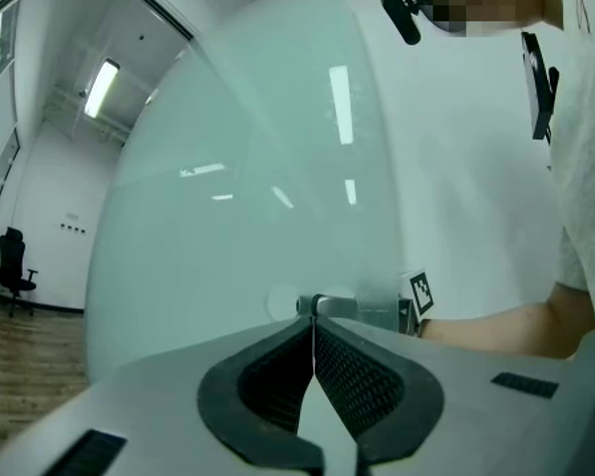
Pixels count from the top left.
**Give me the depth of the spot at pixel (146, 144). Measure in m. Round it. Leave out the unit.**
0.64

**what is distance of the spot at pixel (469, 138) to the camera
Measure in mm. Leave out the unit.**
330

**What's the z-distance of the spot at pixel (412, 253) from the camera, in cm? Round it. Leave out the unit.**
35

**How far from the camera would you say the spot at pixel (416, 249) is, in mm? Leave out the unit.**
352

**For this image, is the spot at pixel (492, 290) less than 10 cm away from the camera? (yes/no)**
no

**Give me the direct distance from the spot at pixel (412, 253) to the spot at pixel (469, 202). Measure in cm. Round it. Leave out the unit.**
16

